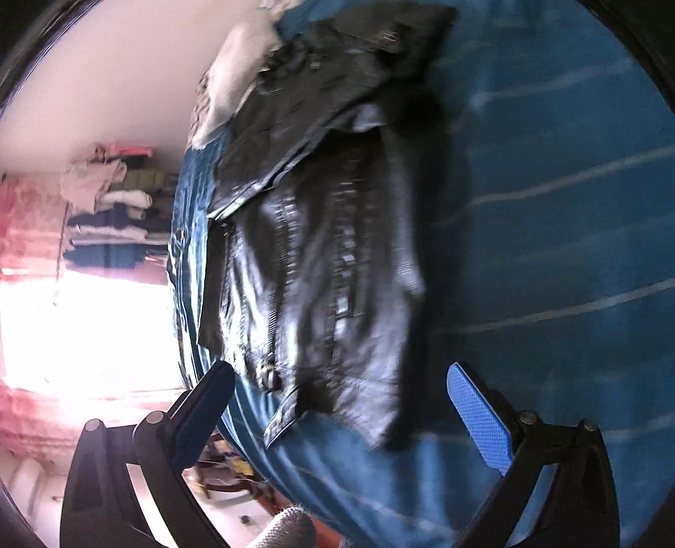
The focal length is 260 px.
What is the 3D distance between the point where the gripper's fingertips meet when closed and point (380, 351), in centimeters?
4.2

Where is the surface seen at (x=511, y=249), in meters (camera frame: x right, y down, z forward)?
(0.088, -0.018, 0.110)

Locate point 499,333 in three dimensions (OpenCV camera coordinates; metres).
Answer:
(0.083, 0.025, 0.114)

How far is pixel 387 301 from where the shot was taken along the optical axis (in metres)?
0.162

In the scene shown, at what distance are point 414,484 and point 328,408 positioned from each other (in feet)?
0.314

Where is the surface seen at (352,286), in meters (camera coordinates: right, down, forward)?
(0.010, 0.001, 0.188)

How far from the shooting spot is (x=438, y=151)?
0.141 meters

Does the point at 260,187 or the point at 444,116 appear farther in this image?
the point at 260,187

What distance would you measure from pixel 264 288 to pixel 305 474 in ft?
0.704

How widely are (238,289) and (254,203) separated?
11.5cm

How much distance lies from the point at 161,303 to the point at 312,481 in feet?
6.662

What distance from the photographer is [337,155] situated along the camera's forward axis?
20.7 centimetres

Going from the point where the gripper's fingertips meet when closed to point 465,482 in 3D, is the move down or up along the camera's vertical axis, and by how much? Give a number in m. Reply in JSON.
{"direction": "down", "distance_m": 0.092}

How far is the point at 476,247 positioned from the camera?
12.4 cm

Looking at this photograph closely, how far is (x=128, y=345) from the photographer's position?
1.502 meters

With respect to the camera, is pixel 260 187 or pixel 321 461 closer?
pixel 321 461

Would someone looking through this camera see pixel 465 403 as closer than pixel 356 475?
Yes

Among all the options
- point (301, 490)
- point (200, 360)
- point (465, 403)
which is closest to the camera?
point (465, 403)

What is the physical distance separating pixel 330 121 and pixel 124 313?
2.144 meters

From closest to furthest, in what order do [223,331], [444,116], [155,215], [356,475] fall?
[444,116] → [356,475] → [223,331] → [155,215]

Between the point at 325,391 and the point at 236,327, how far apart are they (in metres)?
0.180

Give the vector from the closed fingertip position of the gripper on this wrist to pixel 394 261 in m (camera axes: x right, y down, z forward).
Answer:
(0.035, -0.049, 0.030)

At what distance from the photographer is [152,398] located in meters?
1.552

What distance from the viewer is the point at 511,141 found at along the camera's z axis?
0.105 metres

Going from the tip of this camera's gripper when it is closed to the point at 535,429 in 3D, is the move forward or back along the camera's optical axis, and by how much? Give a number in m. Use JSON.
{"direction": "back", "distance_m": 0.080}

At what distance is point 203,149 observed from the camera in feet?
1.952

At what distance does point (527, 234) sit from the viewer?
104 mm
